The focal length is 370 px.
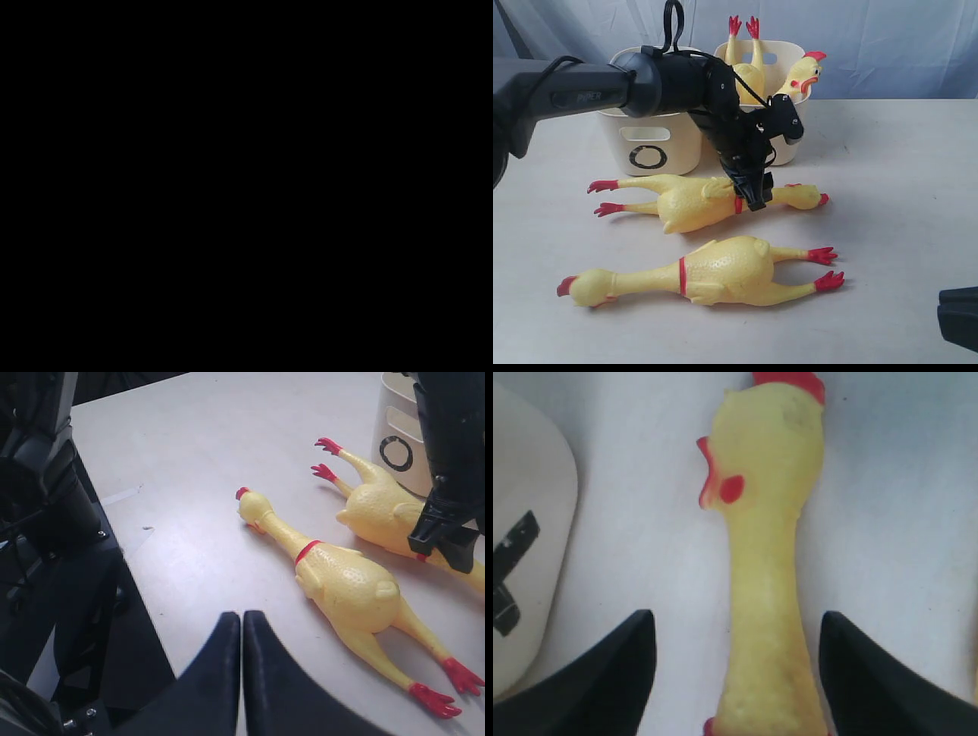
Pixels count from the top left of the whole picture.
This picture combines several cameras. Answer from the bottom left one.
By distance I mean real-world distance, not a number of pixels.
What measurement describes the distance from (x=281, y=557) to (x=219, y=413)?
0.421 metres

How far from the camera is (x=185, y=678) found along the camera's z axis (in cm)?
7.8

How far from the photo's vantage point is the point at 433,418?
1.046 ft

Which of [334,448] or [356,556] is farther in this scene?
[334,448]

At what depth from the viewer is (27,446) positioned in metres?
0.392

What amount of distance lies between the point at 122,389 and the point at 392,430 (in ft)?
4.115

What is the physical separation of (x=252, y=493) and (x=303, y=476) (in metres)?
0.138

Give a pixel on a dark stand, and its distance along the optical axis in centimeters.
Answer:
(52, 523), 48.3 centimeters

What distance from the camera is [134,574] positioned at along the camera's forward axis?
0.519 m

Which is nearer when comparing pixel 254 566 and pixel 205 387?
pixel 254 566

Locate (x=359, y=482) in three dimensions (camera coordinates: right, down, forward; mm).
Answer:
(195, -93, 617)

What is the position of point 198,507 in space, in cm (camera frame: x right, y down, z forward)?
(-6.9, -5.1, 60.4)

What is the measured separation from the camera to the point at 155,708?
6.7 centimetres

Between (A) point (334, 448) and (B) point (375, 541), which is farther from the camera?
(A) point (334, 448)

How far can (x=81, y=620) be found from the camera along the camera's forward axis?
478mm

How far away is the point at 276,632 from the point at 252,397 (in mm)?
583

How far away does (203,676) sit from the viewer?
0.259 ft

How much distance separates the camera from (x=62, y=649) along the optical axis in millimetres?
457
